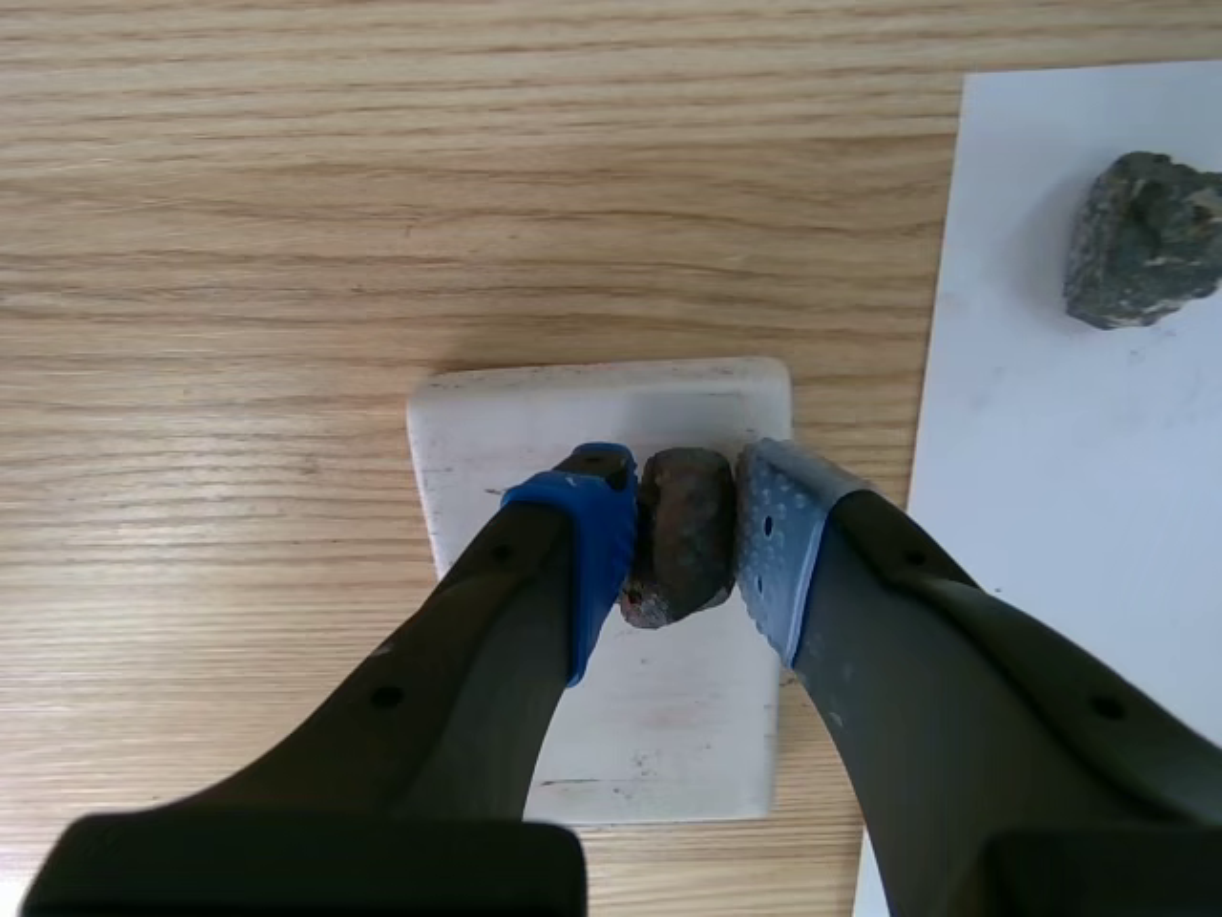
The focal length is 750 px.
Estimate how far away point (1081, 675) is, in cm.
8.0
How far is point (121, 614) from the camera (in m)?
0.149
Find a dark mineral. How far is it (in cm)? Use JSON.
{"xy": [1148, 230], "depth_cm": 9.9}
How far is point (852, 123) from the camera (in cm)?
10.8
